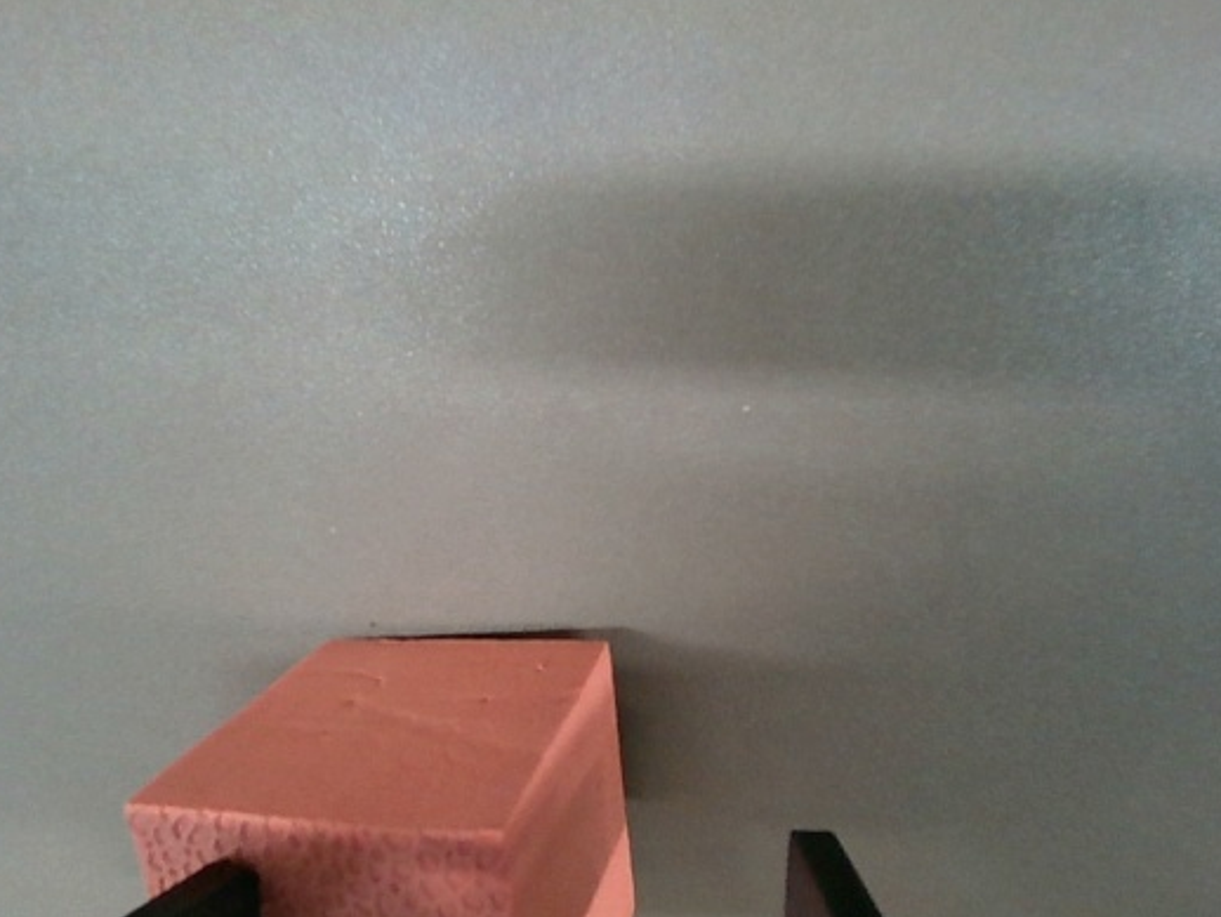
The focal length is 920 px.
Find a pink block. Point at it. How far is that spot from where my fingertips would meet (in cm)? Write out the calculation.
Where the fingertips would meet: at (520, 876), depth ≈ 16.4 cm
Pink block: at (416, 793), depth ≈ 13.4 cm
Forward = object depth - fingertip depth = 13.4 - 16.4 = -3.0 cm
Right of the fingertips ≈ -1.3 cm
Down from the fingertips ≈ -2.4 cm
Distance = sqrt(forward^2 + right^2 + down^2) = sqrt((-3.0)^2 + (-1.3)^2 + (-2.4)^2) = 4.1 cm
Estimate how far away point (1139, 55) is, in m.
0.144
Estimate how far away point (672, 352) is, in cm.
16.5
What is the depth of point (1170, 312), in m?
0.154
